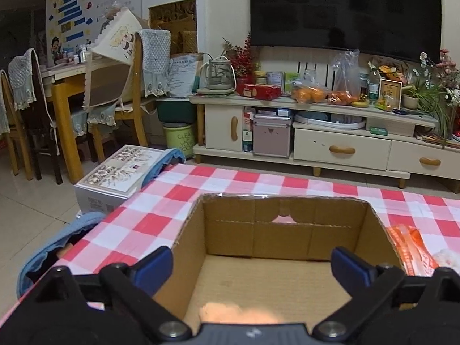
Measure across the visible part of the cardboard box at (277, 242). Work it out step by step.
True span ≈ 13.6 cm
Edges: (277, 196), (277, 313)
Apparent span = 313 - 196 = 117 px
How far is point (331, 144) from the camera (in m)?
1.357
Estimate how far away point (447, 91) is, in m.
1.149
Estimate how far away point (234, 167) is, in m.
1.566
